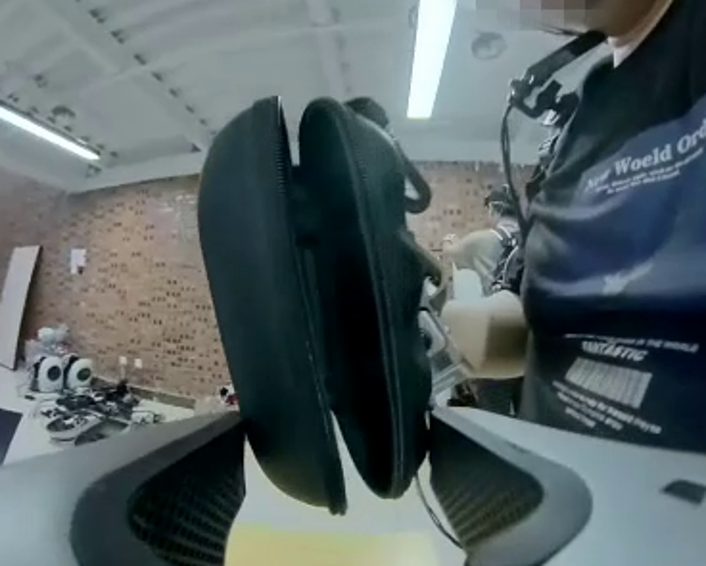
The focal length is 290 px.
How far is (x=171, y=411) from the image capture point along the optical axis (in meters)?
2.52

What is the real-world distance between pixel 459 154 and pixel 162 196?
3210 mm

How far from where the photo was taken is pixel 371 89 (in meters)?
2.21

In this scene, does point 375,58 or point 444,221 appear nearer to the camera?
point 375,58

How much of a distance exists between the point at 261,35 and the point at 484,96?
6.348ft

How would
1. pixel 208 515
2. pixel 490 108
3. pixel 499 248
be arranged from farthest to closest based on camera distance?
pixel 490 108 → pixel 499 248 → pixel 208 515

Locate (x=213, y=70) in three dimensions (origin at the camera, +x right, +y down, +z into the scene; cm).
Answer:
(-110.8, -171.3, 183.8)

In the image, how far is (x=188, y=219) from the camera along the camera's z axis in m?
2.76

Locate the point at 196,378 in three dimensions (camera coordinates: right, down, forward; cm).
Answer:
(-158.6, 100.1, 266.5)

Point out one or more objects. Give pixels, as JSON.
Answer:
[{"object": "case", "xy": [315, 313]}]

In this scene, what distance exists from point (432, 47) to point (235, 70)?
1572mm

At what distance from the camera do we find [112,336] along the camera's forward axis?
2747 mm

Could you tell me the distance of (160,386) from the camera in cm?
269.1

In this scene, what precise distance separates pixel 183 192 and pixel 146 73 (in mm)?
1323

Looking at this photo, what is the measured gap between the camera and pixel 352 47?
5.659 ft

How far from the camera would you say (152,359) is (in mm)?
2708

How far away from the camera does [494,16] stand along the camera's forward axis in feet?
4.46
